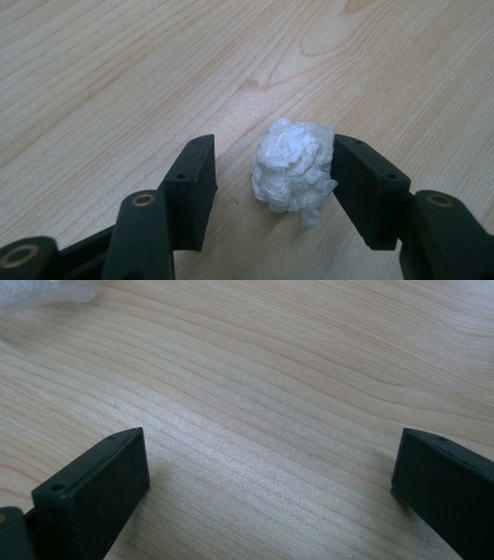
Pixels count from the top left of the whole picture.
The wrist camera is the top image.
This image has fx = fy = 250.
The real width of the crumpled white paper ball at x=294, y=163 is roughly 3.1 centimetres.
